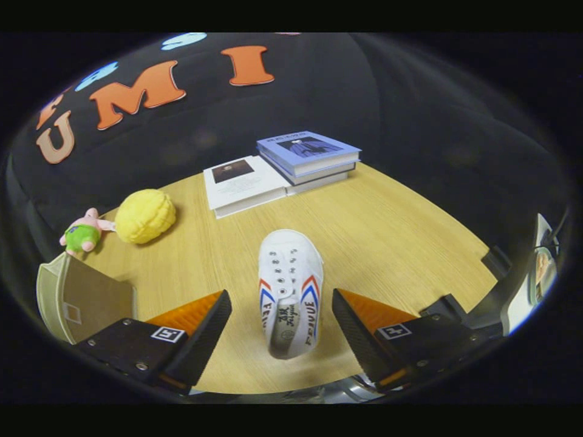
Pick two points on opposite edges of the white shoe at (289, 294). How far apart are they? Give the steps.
Physical span ~ 6.2 cm
Endpoints: (259, 294), (320, 294)
Span in pixels = 320 - 259 = 61 px
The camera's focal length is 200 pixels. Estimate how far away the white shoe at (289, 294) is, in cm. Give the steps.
Distance from the camera = focal length * physical span / span in pixels = 200 * 6.2 / 61 = 20.3 cm
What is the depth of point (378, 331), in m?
0.076
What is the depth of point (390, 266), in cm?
25.8
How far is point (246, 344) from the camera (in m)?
0.202
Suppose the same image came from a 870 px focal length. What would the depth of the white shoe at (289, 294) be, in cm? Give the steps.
Distance from the camera = focal length * physical span / span in pixels = 870 * 6.2 / 61 = 88.4 cm
